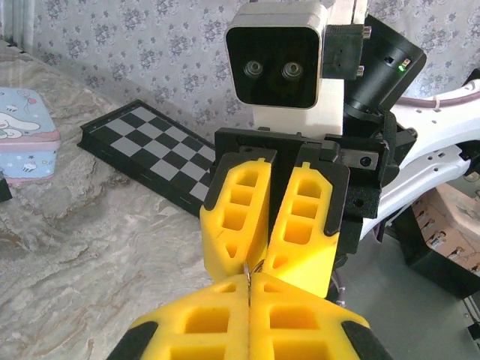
Drag the padlock horizontally toward the nearest side edge of the frame. Which of its sides is at the back, left or right?

right

To get rid of the padlock with a single half-width crop, which side should I cut away, right or left?

left

Within the frame, could more equal-width items be lined up side by side to the left of the pale blue tin at pixel [26, 131] than to its right?

no

